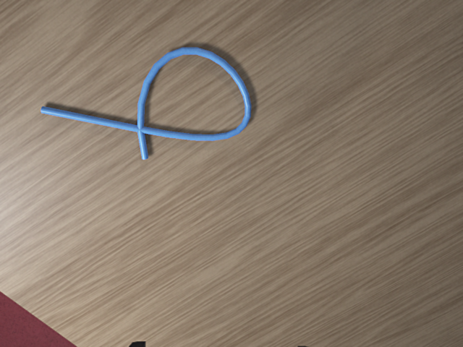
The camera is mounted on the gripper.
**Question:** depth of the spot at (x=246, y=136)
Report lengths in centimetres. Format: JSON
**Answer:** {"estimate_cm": 25.5}

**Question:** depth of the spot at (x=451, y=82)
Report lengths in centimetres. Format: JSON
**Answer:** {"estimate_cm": 26.0}

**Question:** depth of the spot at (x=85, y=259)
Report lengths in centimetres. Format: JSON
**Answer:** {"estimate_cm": 28.1}

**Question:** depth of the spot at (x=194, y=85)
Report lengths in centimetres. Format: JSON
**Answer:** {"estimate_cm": 23.4}

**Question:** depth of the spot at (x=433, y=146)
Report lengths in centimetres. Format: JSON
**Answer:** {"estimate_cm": 28.2}

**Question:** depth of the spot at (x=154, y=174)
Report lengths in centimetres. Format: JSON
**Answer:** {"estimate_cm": 25.7}

